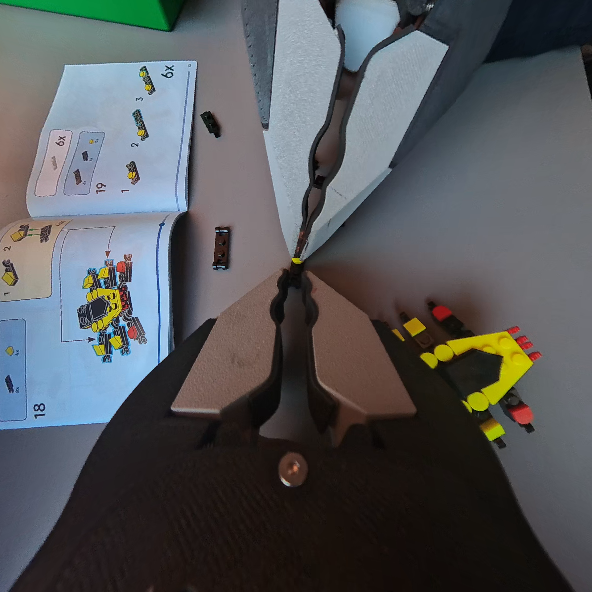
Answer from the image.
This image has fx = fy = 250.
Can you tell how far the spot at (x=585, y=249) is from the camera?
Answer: approximately 159 mm
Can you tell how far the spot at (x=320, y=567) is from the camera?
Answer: approximately 39 mm
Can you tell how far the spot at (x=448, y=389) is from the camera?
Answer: approximately 69 mm
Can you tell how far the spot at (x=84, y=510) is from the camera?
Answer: approximately 47 mm
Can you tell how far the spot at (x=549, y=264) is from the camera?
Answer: approximately 157 mm
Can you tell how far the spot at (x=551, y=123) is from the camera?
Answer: approximately 183 mm
